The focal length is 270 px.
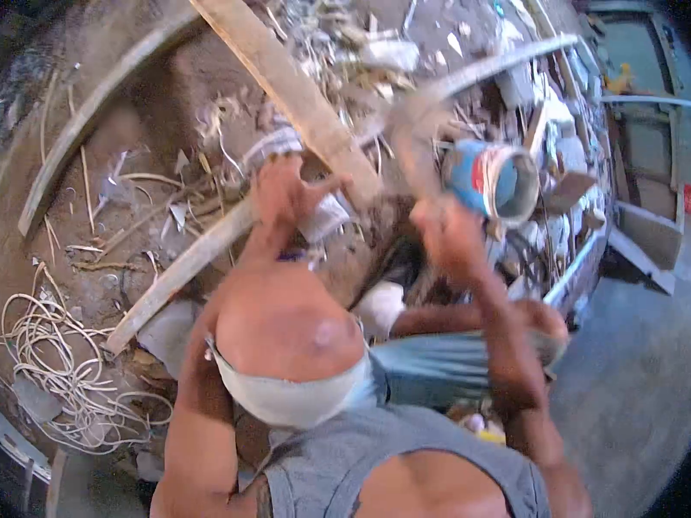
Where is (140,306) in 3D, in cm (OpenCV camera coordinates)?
(-40.4, 9.7, 40.4)

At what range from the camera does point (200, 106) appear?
0.41m

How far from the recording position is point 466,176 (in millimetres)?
545

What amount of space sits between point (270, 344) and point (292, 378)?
2.6 cm

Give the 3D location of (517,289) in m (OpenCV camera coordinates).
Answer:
(0.626, 0.113, 0.811)

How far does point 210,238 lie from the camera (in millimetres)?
417

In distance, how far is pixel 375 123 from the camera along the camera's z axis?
552 mm

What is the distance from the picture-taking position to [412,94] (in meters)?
0.54

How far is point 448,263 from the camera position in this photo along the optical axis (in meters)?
0.33

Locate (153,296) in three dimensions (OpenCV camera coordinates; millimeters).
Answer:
(-364, 73, 403)

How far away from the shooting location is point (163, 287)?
0.41 metres

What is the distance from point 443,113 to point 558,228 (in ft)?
2.38

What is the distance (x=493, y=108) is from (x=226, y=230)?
78.3 cm

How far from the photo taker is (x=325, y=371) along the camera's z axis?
0.16 metres

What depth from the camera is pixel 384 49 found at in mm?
466

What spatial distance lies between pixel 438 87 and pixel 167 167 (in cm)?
65.5
